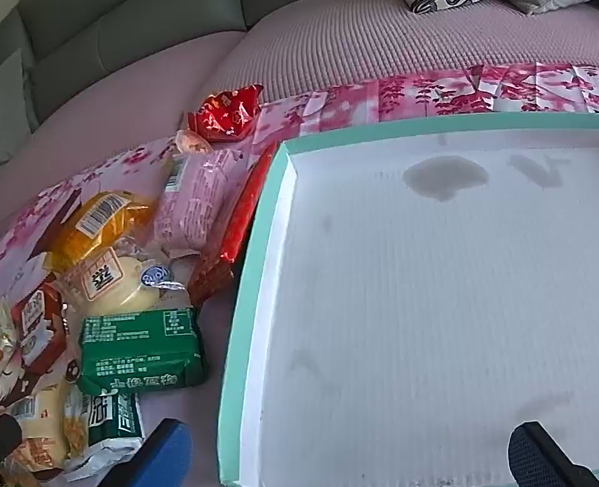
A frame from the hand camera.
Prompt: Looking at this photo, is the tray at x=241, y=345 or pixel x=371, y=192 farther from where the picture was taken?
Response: pixel x=371, y=192

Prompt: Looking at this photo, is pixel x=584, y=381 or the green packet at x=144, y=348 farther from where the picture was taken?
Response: green packet at x=144, y=348

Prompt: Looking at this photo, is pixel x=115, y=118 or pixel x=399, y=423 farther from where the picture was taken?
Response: pixel x=115, y=118

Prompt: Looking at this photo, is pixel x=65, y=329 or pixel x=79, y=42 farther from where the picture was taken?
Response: pixel x=79, y=42

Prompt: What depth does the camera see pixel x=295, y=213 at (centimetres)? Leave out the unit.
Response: 26.4

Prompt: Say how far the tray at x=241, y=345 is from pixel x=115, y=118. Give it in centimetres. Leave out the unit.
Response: 61.7

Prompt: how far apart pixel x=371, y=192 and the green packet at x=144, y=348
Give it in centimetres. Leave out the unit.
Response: 17.3

